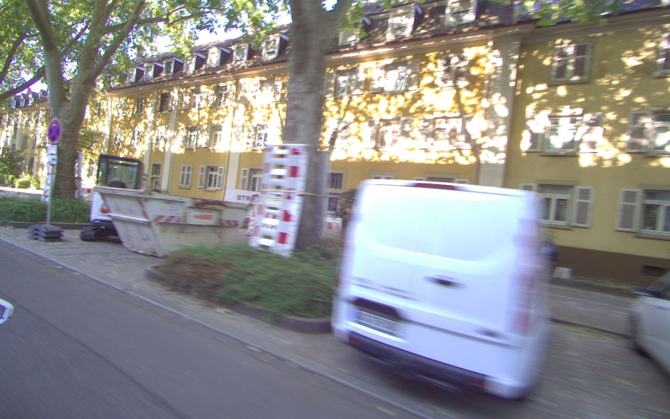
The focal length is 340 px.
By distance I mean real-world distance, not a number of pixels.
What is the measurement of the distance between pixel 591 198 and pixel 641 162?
6.63ft

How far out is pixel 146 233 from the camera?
7.93 meters

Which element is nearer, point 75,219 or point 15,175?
point 75,219

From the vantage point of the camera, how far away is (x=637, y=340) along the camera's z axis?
17.3 feet

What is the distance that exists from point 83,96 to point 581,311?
652 inches

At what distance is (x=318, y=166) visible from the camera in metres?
6.75

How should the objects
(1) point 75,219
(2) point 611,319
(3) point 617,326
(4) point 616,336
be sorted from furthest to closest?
(1) point 75,219
(2) point 611,319
(3) point 617,326
(4) point 616,336

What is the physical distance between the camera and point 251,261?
5.74 metres

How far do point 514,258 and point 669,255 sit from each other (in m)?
14.5

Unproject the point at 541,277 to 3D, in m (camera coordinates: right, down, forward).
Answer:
(1.69, 0.46, 2.84)

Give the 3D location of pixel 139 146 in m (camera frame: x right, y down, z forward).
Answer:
(-17.34, -6.09, 30.30)

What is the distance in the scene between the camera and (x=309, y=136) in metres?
6.46

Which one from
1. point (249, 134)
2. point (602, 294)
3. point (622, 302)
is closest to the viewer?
point (622, 302)

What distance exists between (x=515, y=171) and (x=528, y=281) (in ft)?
47.0

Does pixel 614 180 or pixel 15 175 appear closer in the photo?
pixel 614 180

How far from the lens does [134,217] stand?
7875 mm

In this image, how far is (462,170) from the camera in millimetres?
16004

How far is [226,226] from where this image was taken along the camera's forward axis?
961 centimetres

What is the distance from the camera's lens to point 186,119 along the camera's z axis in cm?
2716

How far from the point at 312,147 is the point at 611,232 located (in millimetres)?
13320

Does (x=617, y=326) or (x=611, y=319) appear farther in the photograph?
(x=611, y=319)

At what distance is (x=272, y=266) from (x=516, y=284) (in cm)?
363

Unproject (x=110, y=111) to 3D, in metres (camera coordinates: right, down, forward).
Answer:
(-21.81, -9.92, 33.22)
